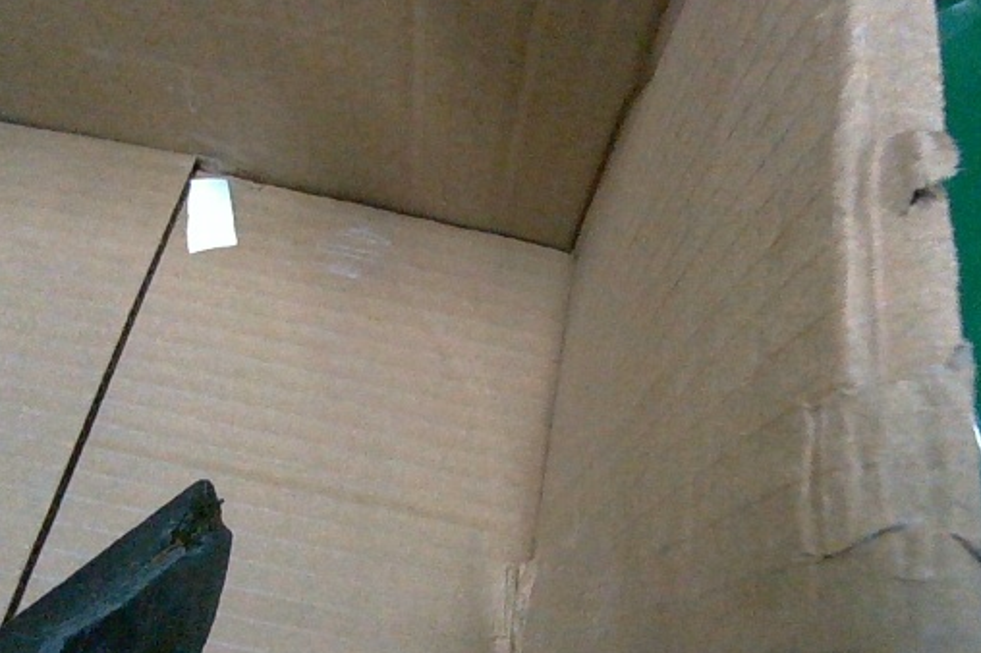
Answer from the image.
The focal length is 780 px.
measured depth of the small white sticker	11 in
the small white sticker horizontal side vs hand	left
